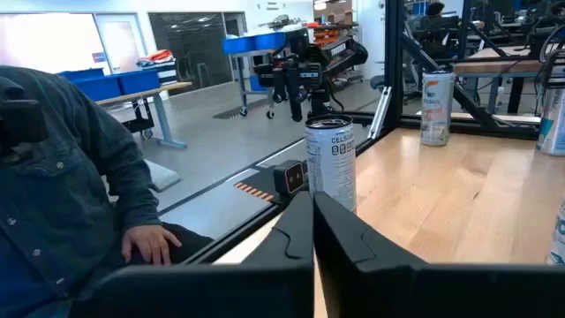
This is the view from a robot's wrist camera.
Please determine whether the spot at <99, 238> is closer to the camera than the spot at <107, 100>. -> Yes.
Please report the distance between the lens and the spot at <516, 250>. -> Roughly 31 centimeters.
Between the spot at <99, 238> and the spot at <88, 33>, what's the distance? -> Roughly 496 centimeters.
Is the spot at <47, 64> at less than 910 centimeters from the camera? -> Yes.
i need the depth for the spot at <210, 16> -> Roughly 487 centimeters.
From where this photo was taken, how far away is the spot at <88, 33>? -> Roughly 423 centimeters.
How far away does the spot at <179, 173> sit from the point where this was shot? -> Roughly 261 centimeters.
Judging from the image, how far is the spot at <179, 173> from the spot at <516, 250>? -> Roughly 259 centimeters.
